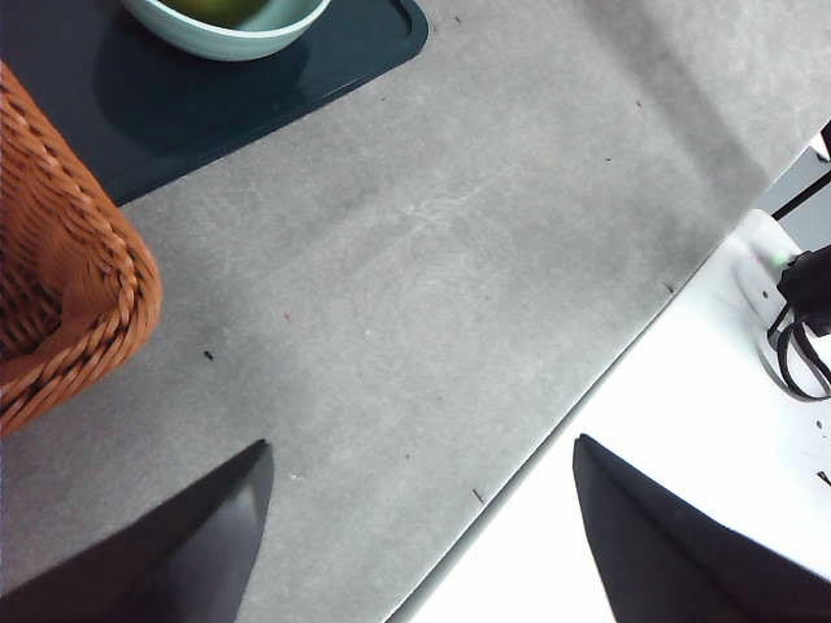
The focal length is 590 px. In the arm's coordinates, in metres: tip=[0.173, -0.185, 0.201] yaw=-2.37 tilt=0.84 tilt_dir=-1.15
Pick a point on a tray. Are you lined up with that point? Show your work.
Tray: at (339, 64)
Where the gripper would land if it went straight down: (291, 521)
Error right in the image: about 0.003 m
Error up in the image: about 0.265 m
Image right, in the arm's axes = (cos(yaw), sin(yaw)) = (cos(-2.37), sin(-2.37)) = (-0.717, -0.697)
Image up, in the arm's axes = (-sin(yaw), cos(yaw)) = (0.697, -0.717)
Move = error right * image right + error up * image up = 0.003 * (-0.717, -0.697) + 0.265 * (0.697, -0.717) = (0.183, -0.192) m
Goal = tip + move = (0.173, -0.185) + (0.183, -0.192) = (0.356, -0.377) m
Length of the move = sqrt(0.183^2 + (-0.192)^2) = 0.265 m
Lined up (within 0.02 m)? 0.265 >= 0.02, so no
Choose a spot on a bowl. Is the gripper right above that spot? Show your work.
Bowl: at (220, 33)
Where the gripper would land if it went straight down: (291, 521)
Error right in the image: about -0.062 m
Error up in the image: about 0.207 m
Image right, in the arm's axes = (cos(yaw), sin(yaw)) = (cos(-2.37), sin(-2.37)) = (-0.717, -0.697)
Image up, in the arm's axes = (-sin(yaw), cos(yaw)) = (0.697, -0.717)
Move = error right * image right + error up * image up = -0.062 * (-0.717, -0.697) + 0.207 * (0.697, -0.717) = (0.189, -0.105) m
Goal = tip + move = (0.173, -0.185) + (0.189, -0.105) = (0.362, -0.290) m
Length of the move = sqrt(0.189^2 + (-0.105)^2) = 0.216 m
Lined up (within 0.02 m)? 0.216 >= 0.02, so no
